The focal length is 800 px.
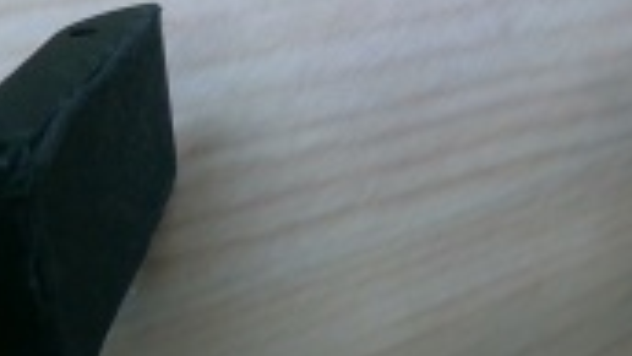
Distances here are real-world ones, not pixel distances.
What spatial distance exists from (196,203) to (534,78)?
48mm

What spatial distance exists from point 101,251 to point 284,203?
32 mm

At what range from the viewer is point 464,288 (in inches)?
3.95

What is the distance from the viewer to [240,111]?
0.355 ft

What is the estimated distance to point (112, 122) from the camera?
77 millimetres

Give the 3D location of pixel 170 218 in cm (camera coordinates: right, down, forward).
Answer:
(-1.8, 0.5, 10.5)

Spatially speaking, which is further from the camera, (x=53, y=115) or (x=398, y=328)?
(x=398, y=328)

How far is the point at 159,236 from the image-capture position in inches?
4.10

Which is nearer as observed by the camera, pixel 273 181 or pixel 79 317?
pixel 79 317

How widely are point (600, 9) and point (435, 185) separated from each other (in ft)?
0.12

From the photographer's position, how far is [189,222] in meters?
0.10

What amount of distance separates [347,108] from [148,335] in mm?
38

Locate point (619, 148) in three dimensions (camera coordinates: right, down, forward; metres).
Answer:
(0.041, -0.004, 0.104)

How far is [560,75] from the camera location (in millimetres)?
107

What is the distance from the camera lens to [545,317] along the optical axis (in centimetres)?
9.9

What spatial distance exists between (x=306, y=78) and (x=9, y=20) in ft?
0.14

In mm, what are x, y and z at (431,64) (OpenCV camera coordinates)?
(16, -16, 109)

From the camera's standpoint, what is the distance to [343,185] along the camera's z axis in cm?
10.5

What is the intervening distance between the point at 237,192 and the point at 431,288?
0.090ft

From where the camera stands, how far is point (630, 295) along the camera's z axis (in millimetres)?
99

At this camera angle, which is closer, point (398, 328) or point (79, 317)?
point (79, 317)
